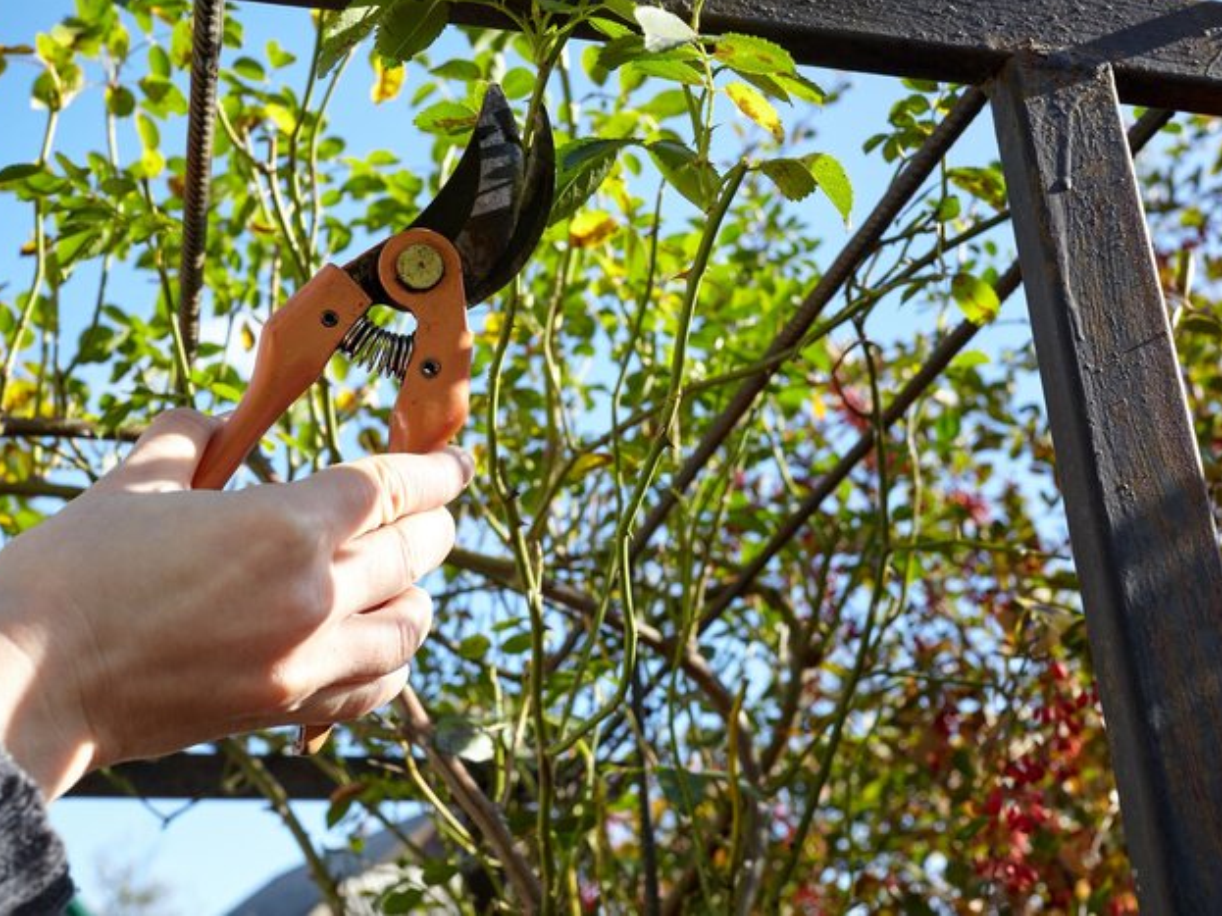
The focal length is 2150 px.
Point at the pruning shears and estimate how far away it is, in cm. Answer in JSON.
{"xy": [416, 285], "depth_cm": 64.0}
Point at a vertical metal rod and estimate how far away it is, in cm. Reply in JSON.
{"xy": [199, 161], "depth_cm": 85.2}
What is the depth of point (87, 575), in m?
0.493
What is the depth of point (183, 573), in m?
0.499
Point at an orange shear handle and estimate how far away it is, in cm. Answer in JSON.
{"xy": [428, 371], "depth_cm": 62.9}
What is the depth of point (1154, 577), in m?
0.667
